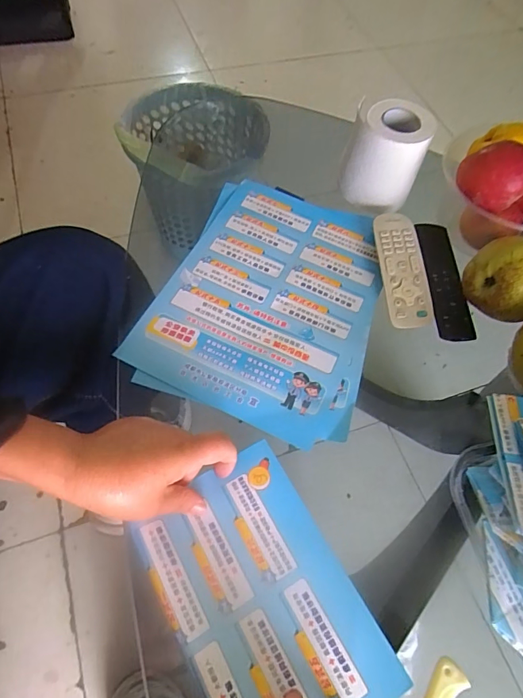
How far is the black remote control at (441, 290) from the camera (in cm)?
47.1
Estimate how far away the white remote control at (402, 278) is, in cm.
46.9
